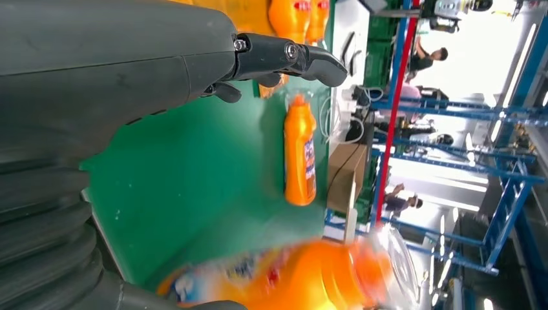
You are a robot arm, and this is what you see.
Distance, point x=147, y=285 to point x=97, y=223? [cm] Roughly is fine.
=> 12
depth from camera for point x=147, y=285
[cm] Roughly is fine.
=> 37
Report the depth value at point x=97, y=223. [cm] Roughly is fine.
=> 29
